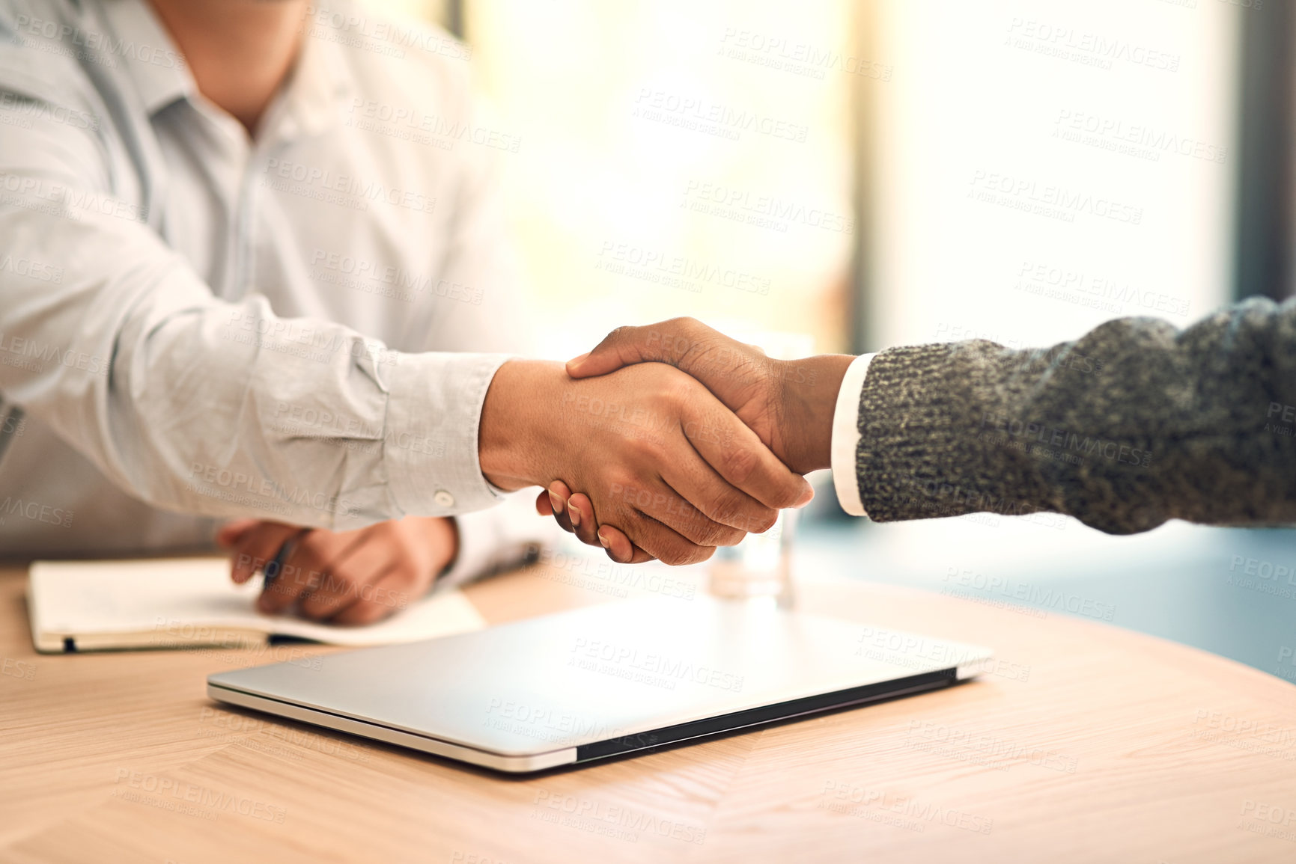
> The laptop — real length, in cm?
approx. 36.4cm
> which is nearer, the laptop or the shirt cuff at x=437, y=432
the laptop
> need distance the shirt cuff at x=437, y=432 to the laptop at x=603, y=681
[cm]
approx. 18.9cm
